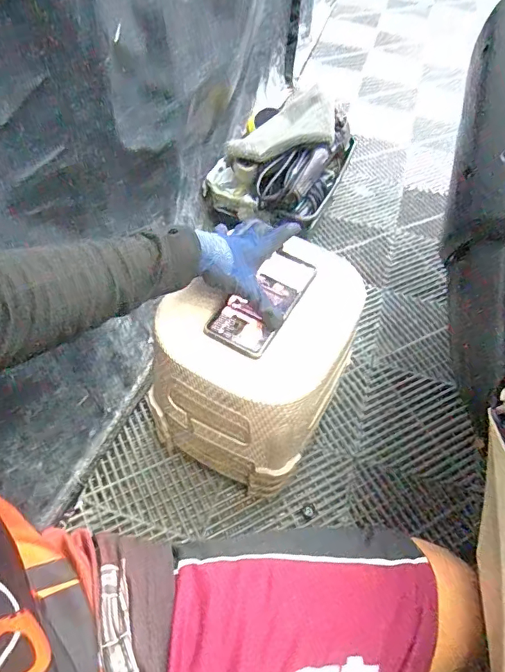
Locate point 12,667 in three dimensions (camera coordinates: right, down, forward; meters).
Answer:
(-0.111, 0.153, 0.214)

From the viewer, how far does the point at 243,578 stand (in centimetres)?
38.4

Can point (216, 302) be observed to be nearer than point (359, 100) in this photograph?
Yes

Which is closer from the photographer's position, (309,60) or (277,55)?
(277,55)

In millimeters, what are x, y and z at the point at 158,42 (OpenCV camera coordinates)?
(-113, -353, 556)

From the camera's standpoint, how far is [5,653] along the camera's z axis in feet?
0.685

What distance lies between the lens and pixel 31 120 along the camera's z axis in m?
0.430

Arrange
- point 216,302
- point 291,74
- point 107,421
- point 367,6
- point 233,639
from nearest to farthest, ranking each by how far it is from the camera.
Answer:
point 233,639
point 216,302
point 107,421
point 291,74
point 367,6

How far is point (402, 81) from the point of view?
1.468 metres

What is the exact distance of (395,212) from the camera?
111.9cm

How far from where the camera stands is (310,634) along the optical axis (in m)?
0.364

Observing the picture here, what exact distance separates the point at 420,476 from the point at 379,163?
83.1cm

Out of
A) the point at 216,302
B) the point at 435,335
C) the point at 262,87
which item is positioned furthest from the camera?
the point at 262,87

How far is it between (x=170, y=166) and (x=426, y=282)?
587 millimetres

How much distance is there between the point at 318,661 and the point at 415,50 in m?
1.807

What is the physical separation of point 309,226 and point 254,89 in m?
0.450

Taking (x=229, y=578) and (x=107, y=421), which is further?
(x=107, y=421)

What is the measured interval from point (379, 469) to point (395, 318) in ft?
1.057

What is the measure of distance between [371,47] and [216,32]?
3.686 ft

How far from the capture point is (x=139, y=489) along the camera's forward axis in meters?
0.726

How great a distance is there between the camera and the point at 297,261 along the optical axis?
2.032 ft

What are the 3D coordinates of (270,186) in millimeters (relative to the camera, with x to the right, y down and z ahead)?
(34, -281, 870)

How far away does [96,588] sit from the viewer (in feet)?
1.242
